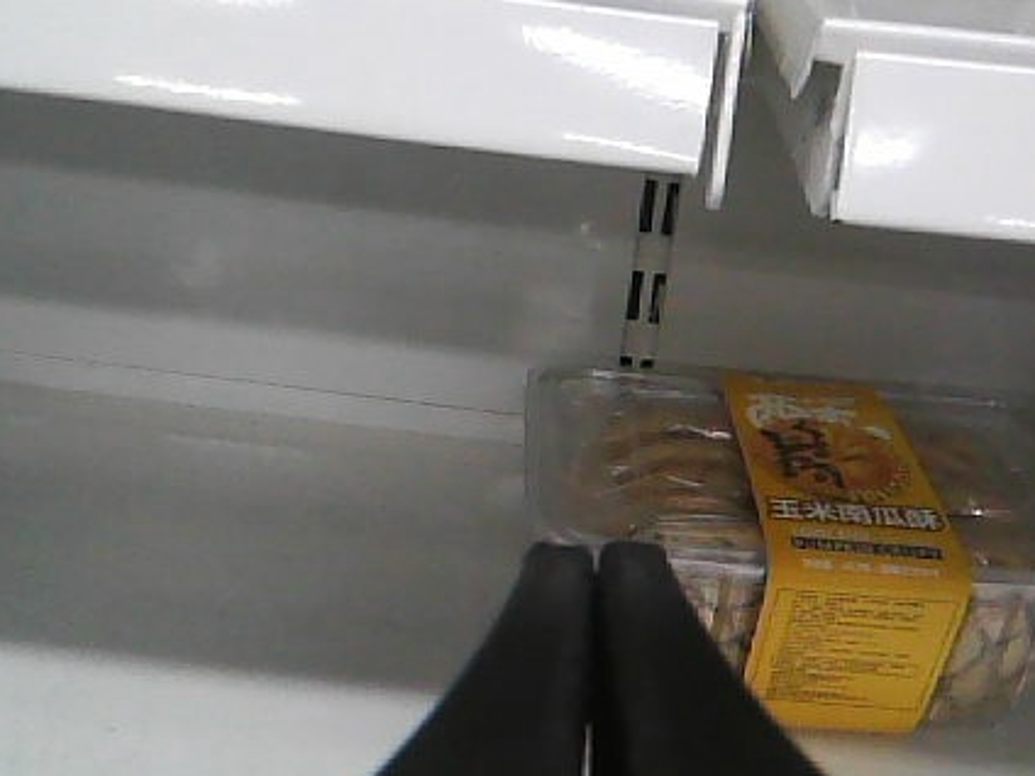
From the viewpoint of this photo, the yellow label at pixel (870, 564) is 0.425 meters away.
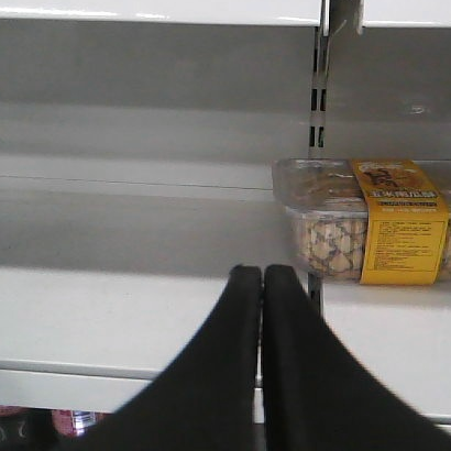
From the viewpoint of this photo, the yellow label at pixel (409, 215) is 0.497 meters away.
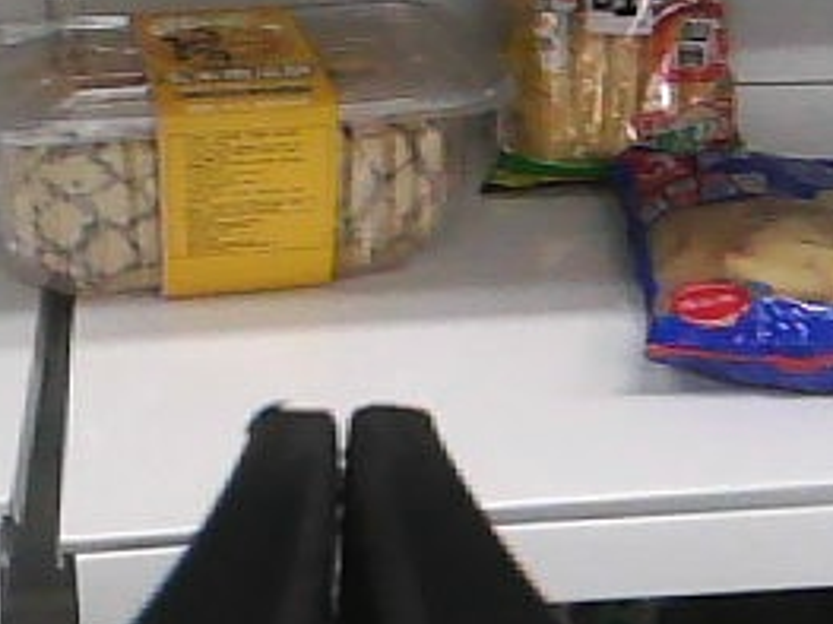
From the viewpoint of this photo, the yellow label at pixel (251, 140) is 0.622 meters away.
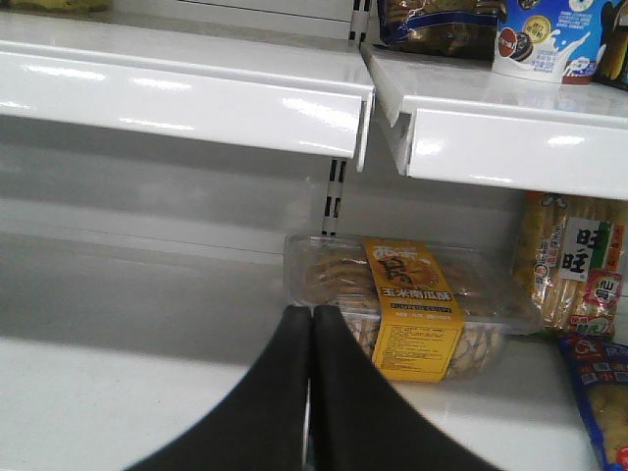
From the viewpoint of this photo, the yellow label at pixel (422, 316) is 0.424 meters away.
